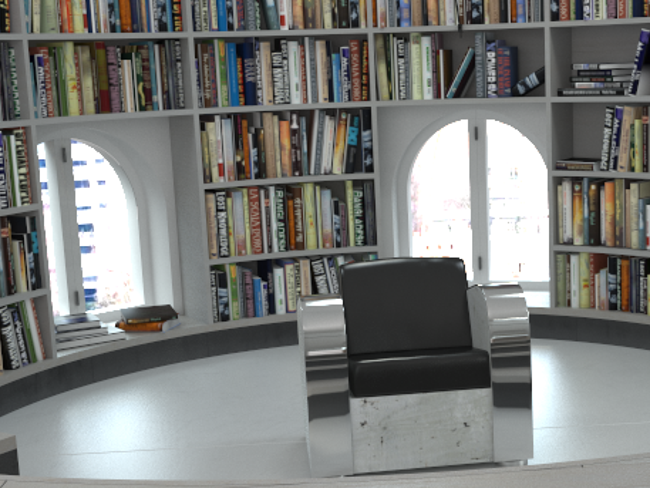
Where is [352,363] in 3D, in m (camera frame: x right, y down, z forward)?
(0.10, 0.43, 4.56)

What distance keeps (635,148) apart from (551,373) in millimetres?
1227

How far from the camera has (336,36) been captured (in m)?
6.96

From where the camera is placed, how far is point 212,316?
21.8 ft

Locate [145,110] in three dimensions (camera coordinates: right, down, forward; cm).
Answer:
(-88, -66, 644)

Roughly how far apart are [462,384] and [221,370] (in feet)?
6.86

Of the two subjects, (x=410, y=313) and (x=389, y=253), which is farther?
(x=389, y=253)

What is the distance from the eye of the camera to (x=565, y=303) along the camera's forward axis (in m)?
6.60

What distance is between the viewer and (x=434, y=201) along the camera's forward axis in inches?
1211

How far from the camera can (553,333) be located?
6.61 m

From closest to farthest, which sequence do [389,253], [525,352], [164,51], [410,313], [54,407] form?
1. [525,352]
2. [410,313]
3. [54,407]
4. [164,51]
5. [389,253]

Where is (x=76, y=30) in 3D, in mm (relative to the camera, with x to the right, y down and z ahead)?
(-1154, -996, 6138)

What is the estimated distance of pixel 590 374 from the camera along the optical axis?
5851 millimetres

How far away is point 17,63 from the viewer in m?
5.88

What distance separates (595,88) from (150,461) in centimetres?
292

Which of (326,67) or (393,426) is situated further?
(326,67)

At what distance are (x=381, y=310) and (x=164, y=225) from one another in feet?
7.34

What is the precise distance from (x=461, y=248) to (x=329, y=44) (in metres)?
24.6

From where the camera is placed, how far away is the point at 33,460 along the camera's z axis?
5.08 metres

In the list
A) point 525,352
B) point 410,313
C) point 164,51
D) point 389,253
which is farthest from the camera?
point 389,253

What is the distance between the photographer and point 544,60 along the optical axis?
6.74m

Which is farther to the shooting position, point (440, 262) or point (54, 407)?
point (54, 407)

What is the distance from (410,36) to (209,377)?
2072 mm
